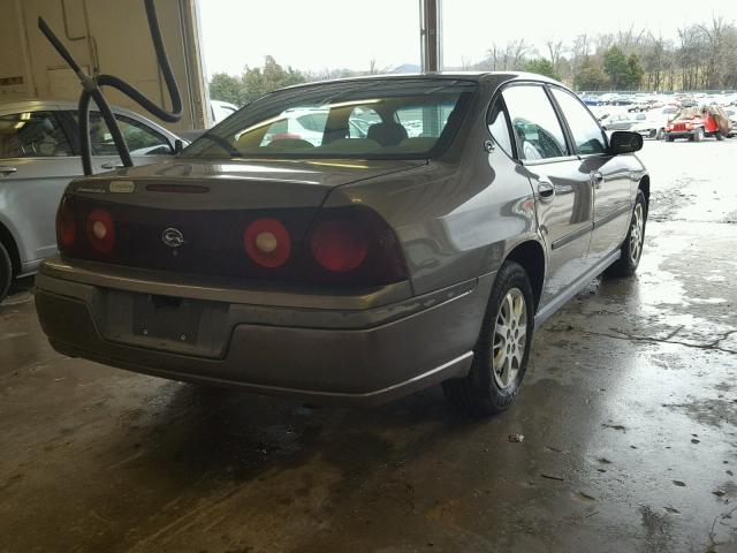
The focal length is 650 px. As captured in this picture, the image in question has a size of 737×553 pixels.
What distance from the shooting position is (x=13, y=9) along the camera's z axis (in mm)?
10797

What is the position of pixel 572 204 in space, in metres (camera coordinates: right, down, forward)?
(1.04, -0.37, 3.29)

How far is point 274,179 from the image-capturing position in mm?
2100

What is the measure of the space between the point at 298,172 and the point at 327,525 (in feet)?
3.82

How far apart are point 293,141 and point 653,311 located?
2.66m

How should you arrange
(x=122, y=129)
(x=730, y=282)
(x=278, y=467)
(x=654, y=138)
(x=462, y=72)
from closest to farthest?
(x=278, y=467), (x=462, y=72), (x=730, y=282), (x=122, y=129), (x=654, y=138)

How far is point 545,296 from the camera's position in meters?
3.16

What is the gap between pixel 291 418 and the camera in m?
2.85

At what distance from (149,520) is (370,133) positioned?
1.69 metres

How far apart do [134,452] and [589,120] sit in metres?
3.25

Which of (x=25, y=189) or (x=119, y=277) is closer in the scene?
(x=119, y=277)

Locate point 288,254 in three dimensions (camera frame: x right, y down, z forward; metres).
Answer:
(-0.25, -0.07, 2.00)

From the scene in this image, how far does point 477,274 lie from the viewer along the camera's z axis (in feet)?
7.66

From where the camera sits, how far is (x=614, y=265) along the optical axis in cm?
489

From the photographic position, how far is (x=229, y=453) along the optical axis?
256cm

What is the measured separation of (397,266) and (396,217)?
16cm

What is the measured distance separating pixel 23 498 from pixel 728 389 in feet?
9.82

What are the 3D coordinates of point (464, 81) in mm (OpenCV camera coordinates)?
(429, -872, 2895)

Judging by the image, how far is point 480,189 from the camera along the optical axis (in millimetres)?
2416

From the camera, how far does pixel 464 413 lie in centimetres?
273

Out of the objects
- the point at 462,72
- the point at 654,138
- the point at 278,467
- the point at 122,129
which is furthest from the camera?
the point at 654,138

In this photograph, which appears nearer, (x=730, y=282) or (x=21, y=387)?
(x=21, y=387)

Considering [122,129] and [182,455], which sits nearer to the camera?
[182,455]
